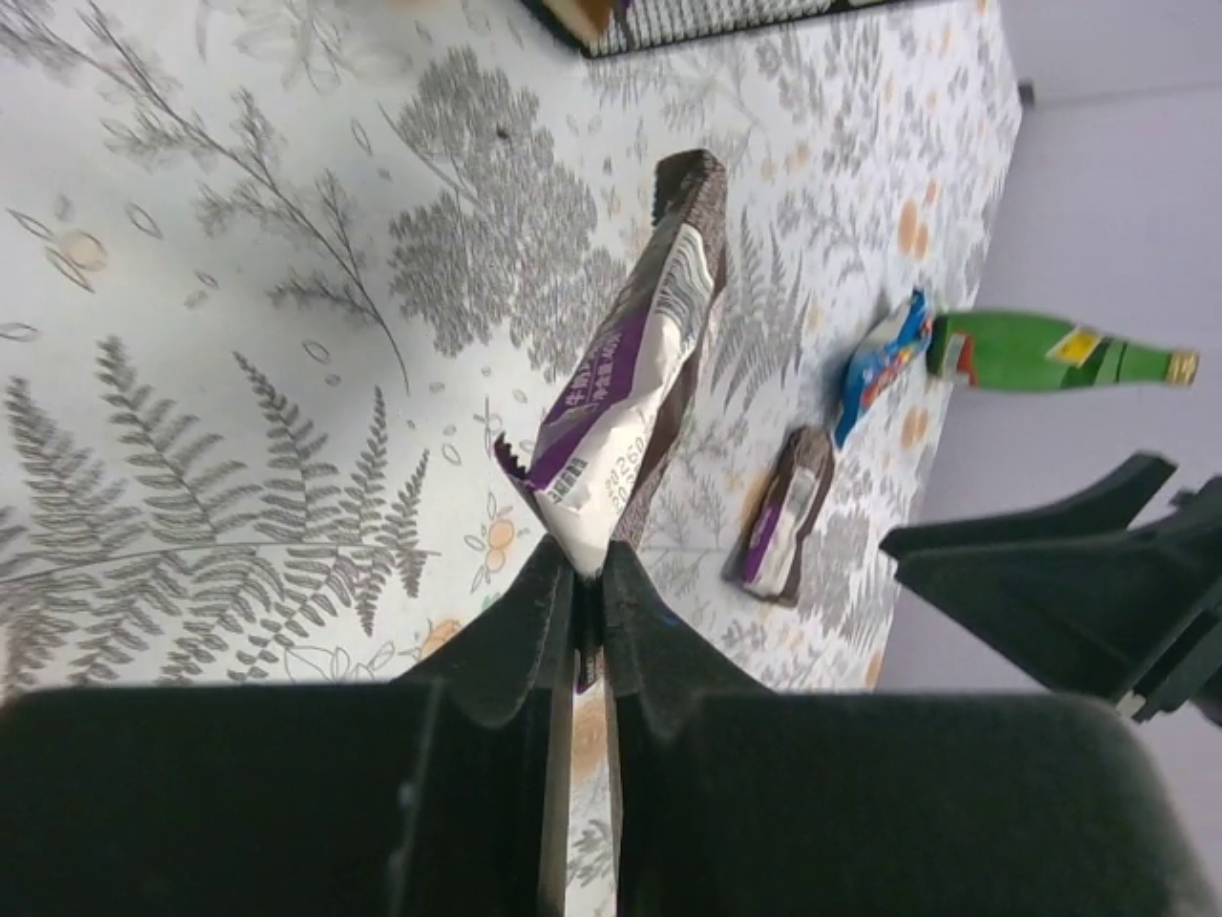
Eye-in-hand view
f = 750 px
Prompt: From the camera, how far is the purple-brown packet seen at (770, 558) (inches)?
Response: 16.6 inches from the camera.

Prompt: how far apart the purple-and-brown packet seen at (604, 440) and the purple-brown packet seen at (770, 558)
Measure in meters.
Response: 0.310 meters

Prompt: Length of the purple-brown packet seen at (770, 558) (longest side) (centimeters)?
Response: Looks like 10.8 centimeters.

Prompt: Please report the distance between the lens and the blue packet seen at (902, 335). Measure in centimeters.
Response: About 50.2 centimeters from the camera.

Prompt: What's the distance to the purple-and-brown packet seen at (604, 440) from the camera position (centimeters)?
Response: It's about 13.3 centimeters away.

